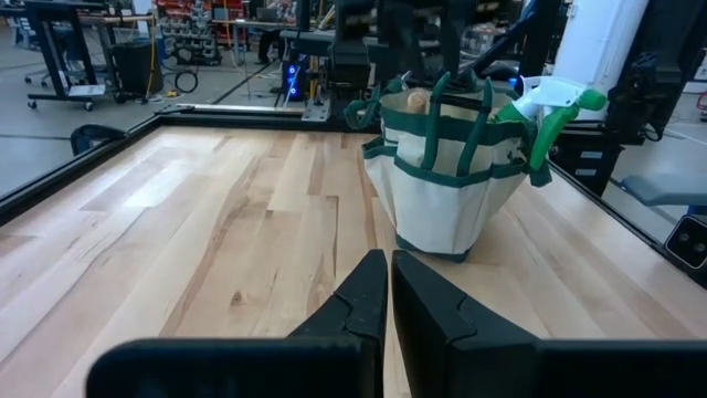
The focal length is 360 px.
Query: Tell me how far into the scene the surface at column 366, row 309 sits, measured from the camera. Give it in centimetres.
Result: 6.8
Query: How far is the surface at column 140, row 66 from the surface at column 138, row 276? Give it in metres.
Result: 3.389
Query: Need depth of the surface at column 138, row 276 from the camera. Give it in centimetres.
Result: 27.2
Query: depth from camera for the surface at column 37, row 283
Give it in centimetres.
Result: 26.1
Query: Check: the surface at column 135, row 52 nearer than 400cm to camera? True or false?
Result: true
